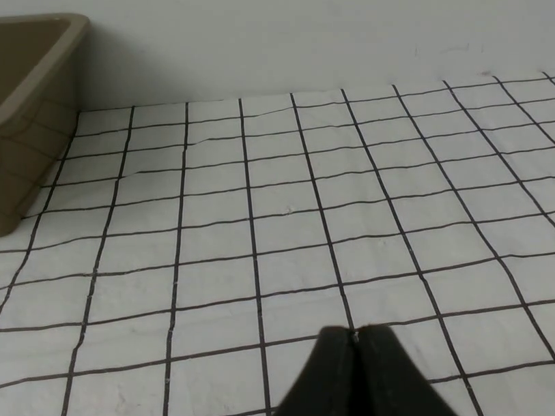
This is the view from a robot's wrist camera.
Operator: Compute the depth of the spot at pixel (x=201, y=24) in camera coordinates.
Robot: Depth: 54.8 centimetres.
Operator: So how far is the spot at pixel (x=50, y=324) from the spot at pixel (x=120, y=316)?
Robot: My estimate is 3.8 centimetres.
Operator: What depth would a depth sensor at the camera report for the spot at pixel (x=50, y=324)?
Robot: 35.8 centimetres.
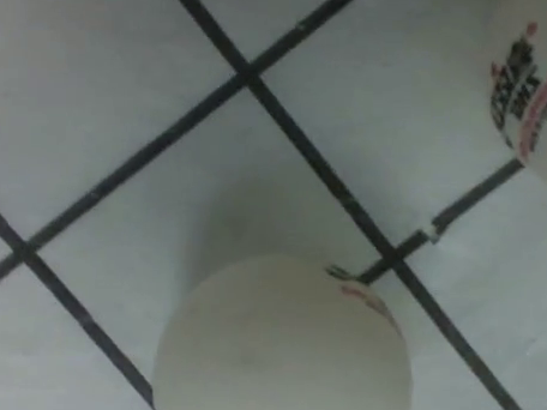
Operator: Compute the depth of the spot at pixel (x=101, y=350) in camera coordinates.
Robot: Depth: 18.2 centimetres.
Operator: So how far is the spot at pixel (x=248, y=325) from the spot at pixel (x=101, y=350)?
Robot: My estimate is 3.8 centimetres.
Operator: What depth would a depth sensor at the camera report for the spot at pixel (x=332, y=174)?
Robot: 17.8 centimetres.
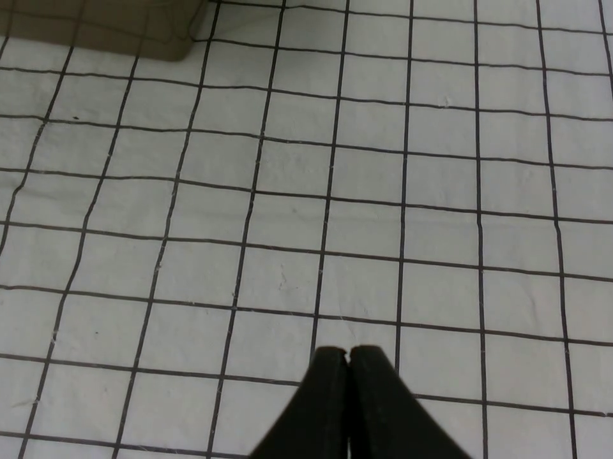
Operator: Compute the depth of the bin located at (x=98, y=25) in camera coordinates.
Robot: Depth: 42.4 centimetres.
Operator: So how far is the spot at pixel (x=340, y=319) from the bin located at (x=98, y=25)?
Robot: My estimate is 27.5 centimetres.
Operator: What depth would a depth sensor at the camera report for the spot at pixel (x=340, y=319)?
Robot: 33.2 centimetres.
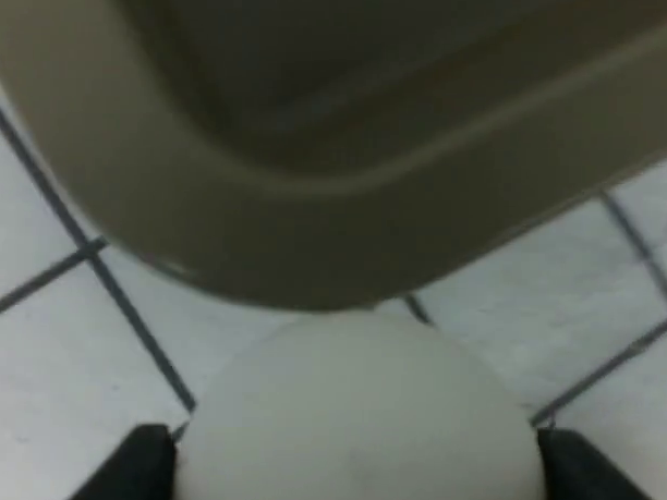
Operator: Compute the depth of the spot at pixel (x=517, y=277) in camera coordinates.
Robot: Depth: 18.6 centimetres.
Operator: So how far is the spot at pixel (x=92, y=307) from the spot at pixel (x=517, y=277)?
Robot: My estimate is 7.8 centimetres.
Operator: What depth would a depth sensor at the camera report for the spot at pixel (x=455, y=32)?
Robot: 18.4 centimetres.
